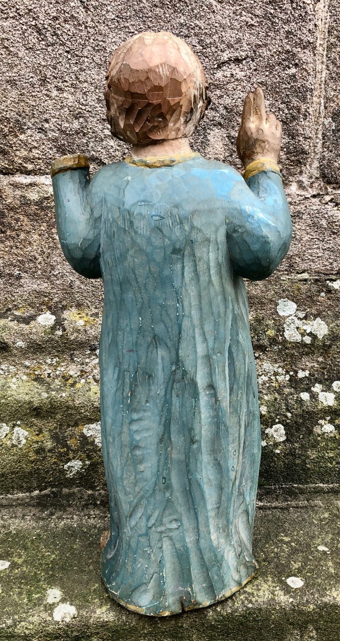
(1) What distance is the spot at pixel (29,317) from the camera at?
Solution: 1051 millimeters
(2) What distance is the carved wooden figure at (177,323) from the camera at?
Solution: 792 millimeters
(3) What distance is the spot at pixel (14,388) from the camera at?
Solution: 1049 millimeters
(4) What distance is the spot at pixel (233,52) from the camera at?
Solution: 991 millimeters
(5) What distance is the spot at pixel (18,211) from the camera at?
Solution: 1030 millimeters
